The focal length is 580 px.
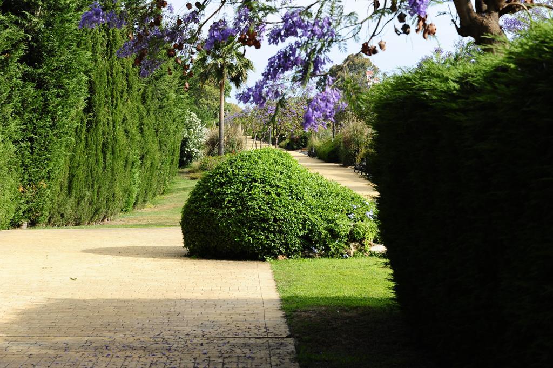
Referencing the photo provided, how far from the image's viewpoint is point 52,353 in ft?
14.9

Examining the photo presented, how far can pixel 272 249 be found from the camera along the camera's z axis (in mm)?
8836

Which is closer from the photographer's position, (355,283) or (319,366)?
(319,366)

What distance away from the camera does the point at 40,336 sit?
5027 millimetres

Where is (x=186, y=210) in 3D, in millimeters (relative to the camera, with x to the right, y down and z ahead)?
(-1412, 413, 9070)

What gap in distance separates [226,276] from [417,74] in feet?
14.4

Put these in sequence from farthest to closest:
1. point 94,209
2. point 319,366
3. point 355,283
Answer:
point 94,209 → point 355,283 → point 319,366

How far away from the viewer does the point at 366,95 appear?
14.7 ft

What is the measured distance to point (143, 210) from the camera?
20.1m

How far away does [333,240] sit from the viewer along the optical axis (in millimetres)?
9023

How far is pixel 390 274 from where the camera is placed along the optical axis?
5.17 meters

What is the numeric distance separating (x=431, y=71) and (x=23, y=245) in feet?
28.2

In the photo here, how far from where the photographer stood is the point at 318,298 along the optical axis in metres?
6.55

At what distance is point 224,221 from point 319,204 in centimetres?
153

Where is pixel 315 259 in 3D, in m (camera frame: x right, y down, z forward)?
(0.60, 1.15, 8.85)

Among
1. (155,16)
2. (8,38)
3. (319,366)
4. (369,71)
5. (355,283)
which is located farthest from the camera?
(369,71)

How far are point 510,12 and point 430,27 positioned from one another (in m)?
1.00

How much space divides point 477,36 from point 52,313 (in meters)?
4.80

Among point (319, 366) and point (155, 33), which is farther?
point (155, 33)

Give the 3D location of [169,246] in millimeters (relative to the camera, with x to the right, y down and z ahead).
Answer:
(-2011, 1181, 10961)

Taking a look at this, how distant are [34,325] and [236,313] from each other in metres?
1.90

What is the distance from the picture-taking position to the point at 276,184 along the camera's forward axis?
29.4 ft
